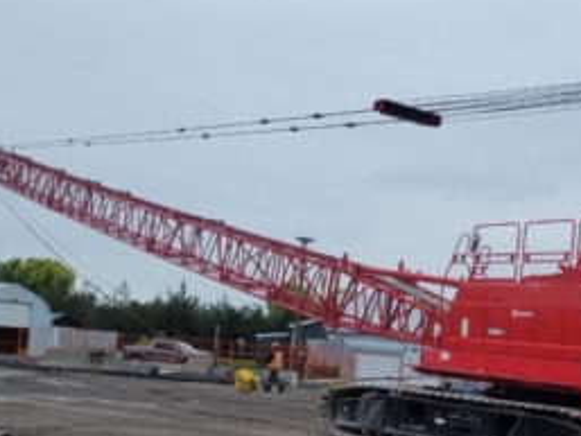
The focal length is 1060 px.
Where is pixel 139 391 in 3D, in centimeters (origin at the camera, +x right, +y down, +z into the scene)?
(-403, 471, 2887)

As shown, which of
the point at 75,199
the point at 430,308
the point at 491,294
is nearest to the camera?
the point at 491,294

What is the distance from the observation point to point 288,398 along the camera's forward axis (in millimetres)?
32269

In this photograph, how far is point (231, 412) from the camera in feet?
76.6

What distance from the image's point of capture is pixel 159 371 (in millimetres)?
41858

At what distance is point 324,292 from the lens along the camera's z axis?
2707 centimetres

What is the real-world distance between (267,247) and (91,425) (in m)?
15.5

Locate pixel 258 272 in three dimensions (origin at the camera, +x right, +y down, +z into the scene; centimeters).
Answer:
(-93, 168, 3252)

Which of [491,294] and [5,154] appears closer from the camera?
[491,294]

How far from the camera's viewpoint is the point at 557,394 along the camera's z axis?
49.4 feet

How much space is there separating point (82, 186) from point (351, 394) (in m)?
24.9

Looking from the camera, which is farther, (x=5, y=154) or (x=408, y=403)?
(x=5, y=154)

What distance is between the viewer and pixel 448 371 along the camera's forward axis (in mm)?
16602

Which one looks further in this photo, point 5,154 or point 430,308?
point 5,154

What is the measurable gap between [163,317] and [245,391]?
41.6m

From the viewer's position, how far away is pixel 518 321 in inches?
609

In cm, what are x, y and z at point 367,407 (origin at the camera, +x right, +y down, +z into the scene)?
(132, 326, 1790)

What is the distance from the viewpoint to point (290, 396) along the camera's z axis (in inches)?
1337

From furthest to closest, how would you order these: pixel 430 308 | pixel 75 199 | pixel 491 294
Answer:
1. pixel 75 199
2. pixel 430 308
3. pixel 491 294

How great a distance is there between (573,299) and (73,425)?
25.7ft

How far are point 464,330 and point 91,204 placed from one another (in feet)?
87.4

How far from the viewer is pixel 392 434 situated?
17.4m

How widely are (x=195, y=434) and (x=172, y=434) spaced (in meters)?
0.46
